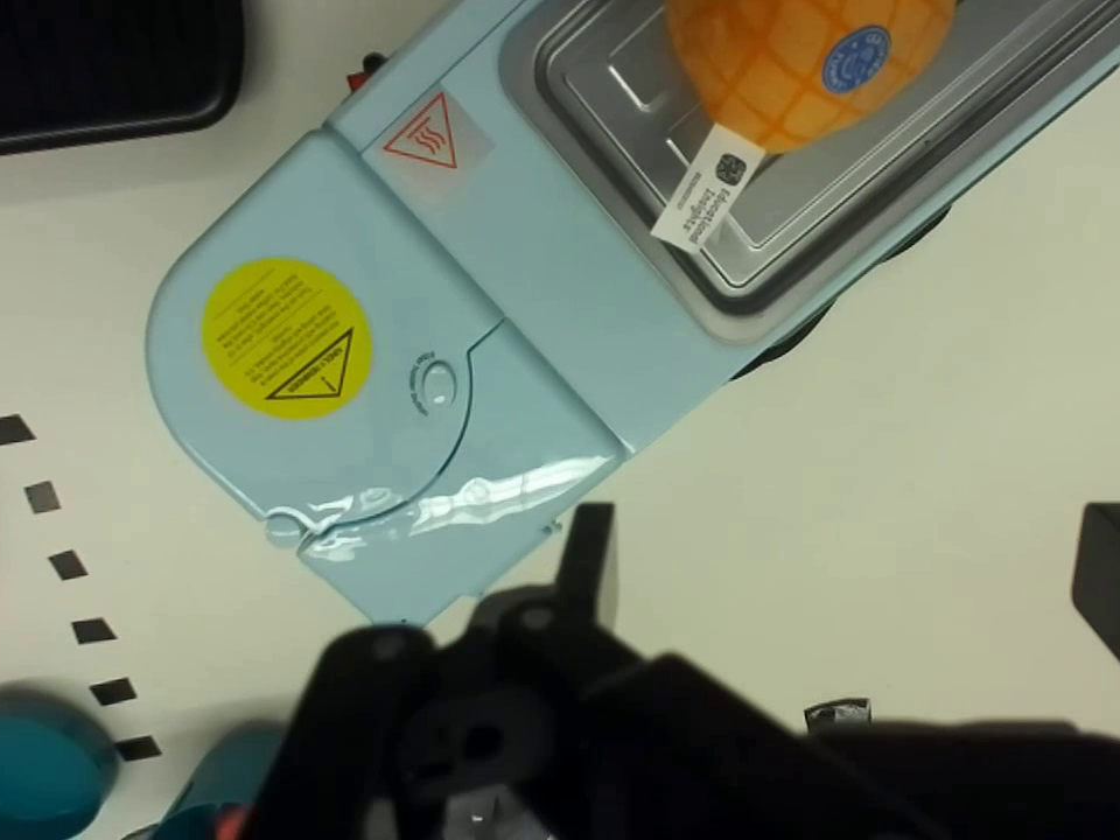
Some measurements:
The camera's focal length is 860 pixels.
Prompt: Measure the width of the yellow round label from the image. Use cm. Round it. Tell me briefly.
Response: Roughly 6 cm.

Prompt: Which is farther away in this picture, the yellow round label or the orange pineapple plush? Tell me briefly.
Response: I'd go with the yellow round label.

